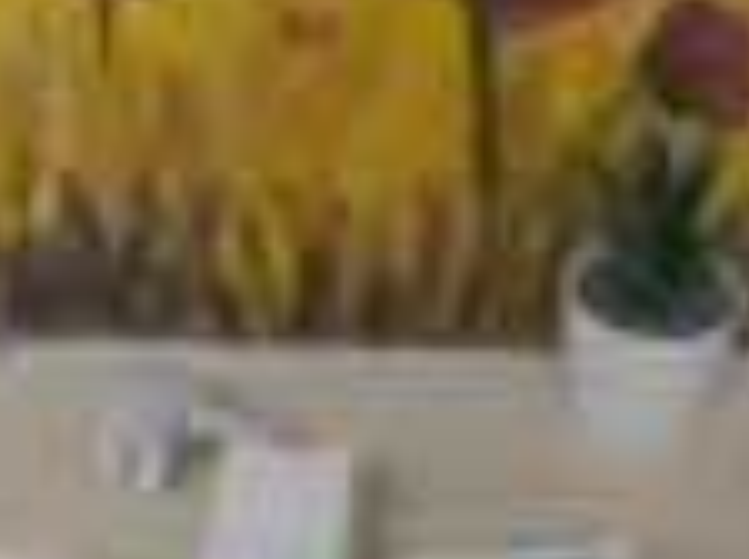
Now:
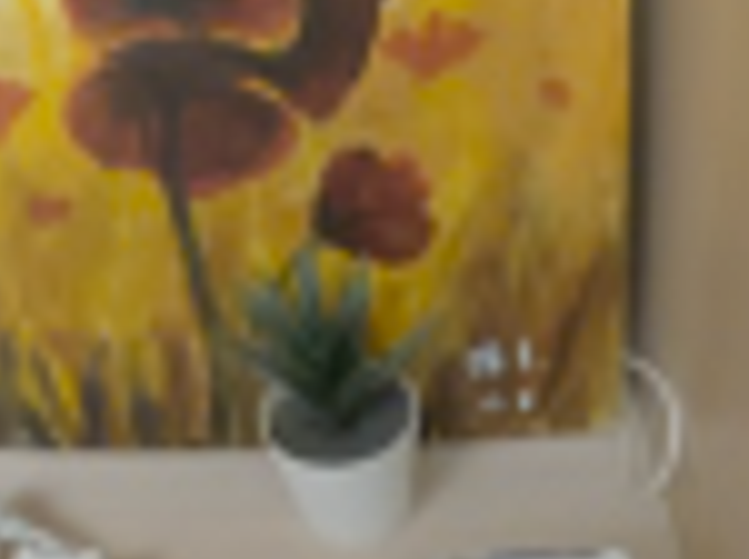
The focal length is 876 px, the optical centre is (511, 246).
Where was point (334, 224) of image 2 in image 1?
[661, 78]
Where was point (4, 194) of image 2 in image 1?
[253, 7]
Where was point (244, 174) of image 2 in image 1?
[567, 9]
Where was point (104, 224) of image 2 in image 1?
[381, 53]
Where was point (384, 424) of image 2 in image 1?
[708, 301]
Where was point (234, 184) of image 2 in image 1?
[553, 19]
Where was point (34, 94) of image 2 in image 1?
out of view
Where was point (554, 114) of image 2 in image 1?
out of view
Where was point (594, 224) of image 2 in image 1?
out of view
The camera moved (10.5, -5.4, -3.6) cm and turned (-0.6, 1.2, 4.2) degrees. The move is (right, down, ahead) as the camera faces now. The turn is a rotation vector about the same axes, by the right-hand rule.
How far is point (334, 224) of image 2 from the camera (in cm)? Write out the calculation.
Same point in image 1: (661, 78)
Lens distortion: small
With the camera's turn undone = (661, 78) rotated by (0.6, -1.2, -4.2) degrees = (629, 59)
Shift in x = 629 - 334 = 295 px
Pixels from centre = 629 - 511 = 118 px
Depth = (focal length * move right - pixels from centre * move ahead) / shift = (876 * 10.5 - 118 * (-3.6)) / 295 = (9198 - (-424.8)) / 295 = 9622.8 / 295 = 32.6 cm
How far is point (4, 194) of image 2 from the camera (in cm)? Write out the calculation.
Same point in image 1: (253, 7)
Lens distortion: too large to triangulate
Estimated depth: about 30.5 cm
